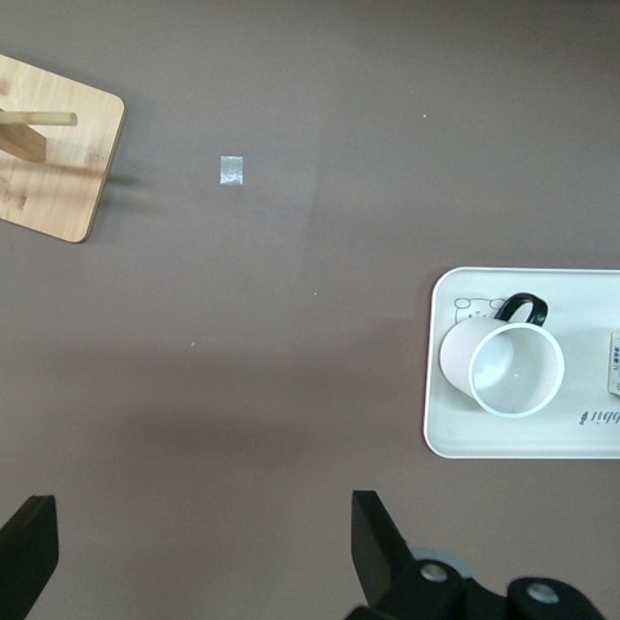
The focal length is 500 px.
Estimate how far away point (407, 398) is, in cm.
56.9
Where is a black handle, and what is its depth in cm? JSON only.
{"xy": [514, 302], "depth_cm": 53.8}
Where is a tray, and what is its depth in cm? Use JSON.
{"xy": [589, 423], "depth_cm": 57.7}
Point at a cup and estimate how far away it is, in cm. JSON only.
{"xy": [506, 364], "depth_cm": 56.7}
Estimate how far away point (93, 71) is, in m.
0.521
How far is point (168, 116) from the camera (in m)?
0.528
